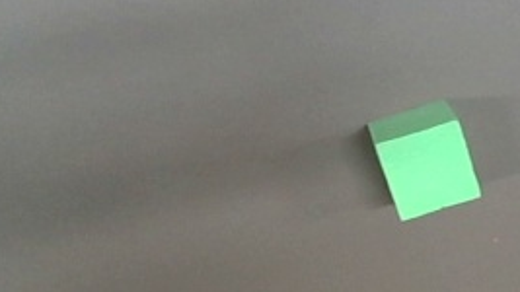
The span of the green cube at [423, 146] from edge to edge is 5.9 centimeters.
The distance from the camera to the green cube at [423, 146] is 51.6 centimeters.
